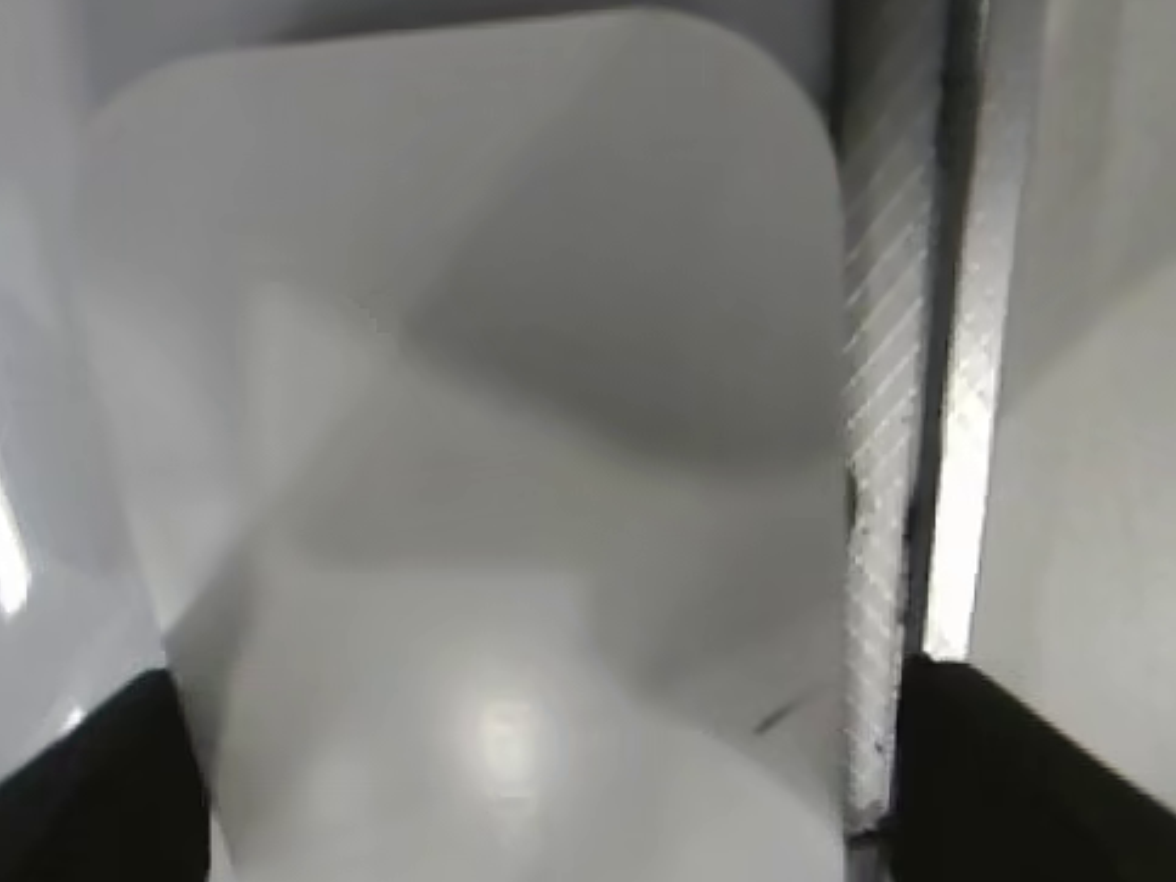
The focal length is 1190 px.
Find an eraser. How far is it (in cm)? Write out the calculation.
Pixel: (482, 389)
Opposite edges: (164, 563), (844, 563)
Span in the image = 844 − 164 = 680 px
Physical span ≈ 6.2 cm
Distance from the camera = focal length × physical span / span in the image = 1190 × 6.2 / 680 = 10.8 cm
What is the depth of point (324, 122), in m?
0.094
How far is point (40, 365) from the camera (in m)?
0.139
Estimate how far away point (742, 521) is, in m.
0.104
